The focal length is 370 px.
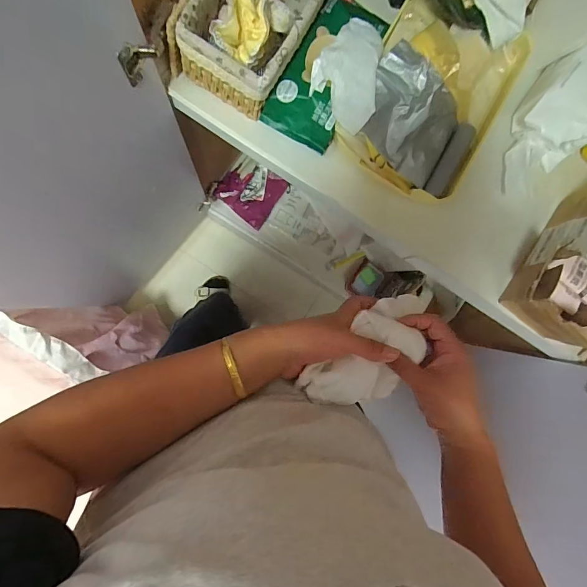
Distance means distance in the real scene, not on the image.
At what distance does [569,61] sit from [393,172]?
0.296 metres

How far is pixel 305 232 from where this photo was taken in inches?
45.50

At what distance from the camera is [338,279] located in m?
1.149

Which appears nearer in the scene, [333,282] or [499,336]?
[499,336]

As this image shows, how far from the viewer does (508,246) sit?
57.0 cm

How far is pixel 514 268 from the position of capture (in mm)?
574

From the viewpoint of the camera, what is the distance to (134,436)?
284 mm

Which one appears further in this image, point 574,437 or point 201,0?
point 574,437

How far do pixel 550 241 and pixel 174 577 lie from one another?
613 millimetres

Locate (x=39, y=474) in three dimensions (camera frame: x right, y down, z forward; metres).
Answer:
(-0.170, 0.121, 0.246)

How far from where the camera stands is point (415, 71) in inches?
17.94

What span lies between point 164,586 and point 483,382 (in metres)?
0.705

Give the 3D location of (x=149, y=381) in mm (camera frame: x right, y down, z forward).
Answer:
(-115, 70, 293)

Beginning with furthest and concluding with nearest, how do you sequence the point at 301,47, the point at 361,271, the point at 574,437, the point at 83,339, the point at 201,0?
the point at 361,271 > the point at 83,339 > the point at 574,437 > the point at 301,47 > the point at 201,0

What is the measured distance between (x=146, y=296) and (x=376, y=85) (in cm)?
101.6

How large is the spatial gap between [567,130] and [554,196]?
0.104m

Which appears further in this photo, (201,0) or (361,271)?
(361,271)

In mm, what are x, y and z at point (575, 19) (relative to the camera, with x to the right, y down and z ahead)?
(381, -371, 497)

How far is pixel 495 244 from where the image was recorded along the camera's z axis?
1.893ft

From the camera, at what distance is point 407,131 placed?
0.483 m

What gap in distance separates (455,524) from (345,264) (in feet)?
2.781

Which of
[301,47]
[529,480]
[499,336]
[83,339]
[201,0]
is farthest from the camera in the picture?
[499,336]

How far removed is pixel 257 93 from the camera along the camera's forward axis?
1.471 feet
